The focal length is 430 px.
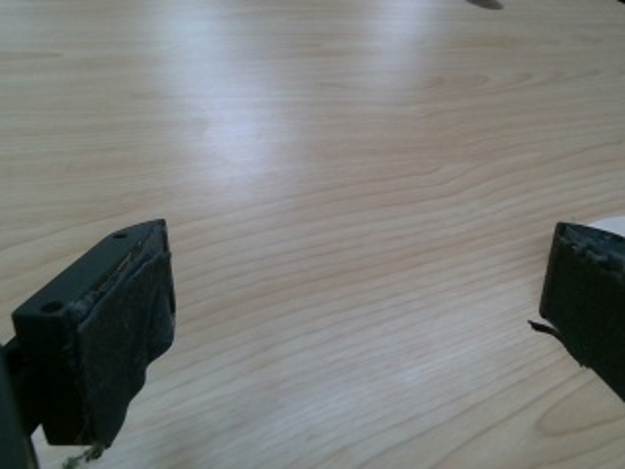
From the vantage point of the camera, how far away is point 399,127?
0.836 ft

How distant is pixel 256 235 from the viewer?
0.18 metres

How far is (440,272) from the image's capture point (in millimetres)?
180

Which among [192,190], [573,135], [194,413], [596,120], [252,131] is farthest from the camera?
[596,120]

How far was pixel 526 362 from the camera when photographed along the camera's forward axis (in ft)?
0.51

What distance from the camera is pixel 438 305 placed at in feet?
0.55

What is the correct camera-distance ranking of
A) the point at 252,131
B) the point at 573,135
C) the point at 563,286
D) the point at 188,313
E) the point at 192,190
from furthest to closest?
the point at 573,135
the point at 252,131
the point at 192,190
the point at 188,313
the point at 563,286

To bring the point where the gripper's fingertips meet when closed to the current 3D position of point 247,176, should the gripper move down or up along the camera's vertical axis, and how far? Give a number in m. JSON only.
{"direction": "up", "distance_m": 0.035}

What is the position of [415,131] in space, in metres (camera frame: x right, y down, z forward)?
(0.062, -0.062, 0.255)

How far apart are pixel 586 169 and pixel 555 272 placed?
211 millimetres

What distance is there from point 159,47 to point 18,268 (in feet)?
0.61

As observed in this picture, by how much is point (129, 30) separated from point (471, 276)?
27.1 centimetres

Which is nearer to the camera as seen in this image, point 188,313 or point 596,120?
point 188,313

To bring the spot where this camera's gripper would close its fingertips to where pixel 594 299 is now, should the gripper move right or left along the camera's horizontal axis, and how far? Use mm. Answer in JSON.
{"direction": "right", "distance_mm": 43}

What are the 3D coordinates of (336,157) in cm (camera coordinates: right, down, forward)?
(1.3, -4.1, 22.5)

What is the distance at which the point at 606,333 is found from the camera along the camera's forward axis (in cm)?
7.7

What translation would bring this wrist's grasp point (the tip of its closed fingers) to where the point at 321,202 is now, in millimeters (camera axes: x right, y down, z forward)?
(-6, -23, 85)

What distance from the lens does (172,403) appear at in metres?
0.13

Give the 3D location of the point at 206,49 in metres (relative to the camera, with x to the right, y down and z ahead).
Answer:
(-0.072, -0.125, 0.286)

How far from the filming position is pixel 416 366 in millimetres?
148

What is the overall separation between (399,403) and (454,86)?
24.5 centimetres

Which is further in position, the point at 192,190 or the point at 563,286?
the point at 192,190

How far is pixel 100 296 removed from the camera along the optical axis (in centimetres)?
6.8

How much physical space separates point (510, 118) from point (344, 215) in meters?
0.17

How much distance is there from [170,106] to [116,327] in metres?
0.19

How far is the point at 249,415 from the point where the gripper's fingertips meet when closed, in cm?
5.8
